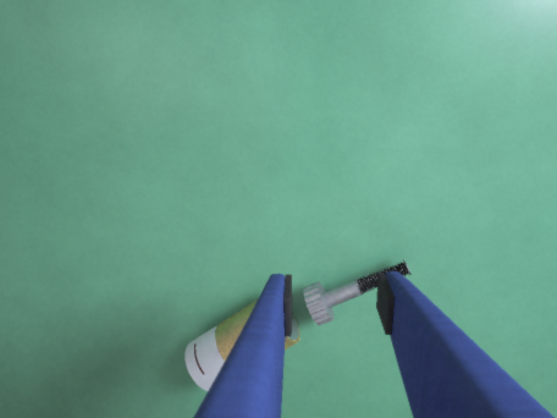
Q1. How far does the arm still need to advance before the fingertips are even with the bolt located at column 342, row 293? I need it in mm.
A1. 75

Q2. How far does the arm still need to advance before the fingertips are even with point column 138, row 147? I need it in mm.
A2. 97

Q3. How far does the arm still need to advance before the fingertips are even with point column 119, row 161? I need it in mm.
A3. 97

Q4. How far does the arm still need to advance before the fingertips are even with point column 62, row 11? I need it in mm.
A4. 99

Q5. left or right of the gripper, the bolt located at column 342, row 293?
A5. right

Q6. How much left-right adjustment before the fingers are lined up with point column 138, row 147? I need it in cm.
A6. left 10.0

